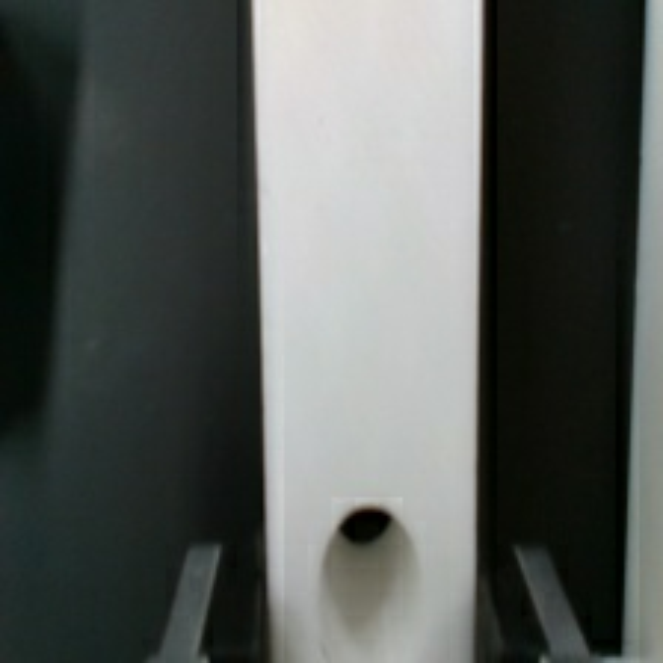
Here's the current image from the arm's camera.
depth to point (543, 264): 10.2 cm
distance from camera to point (13, 563): 11.4 cm
depth reading for point (214, 267): 10.5 cm
point (543, 264) to point (489, 140) straight line: 1.9 cm
point (125, 300) depth from viewpoint: 10.7 cm
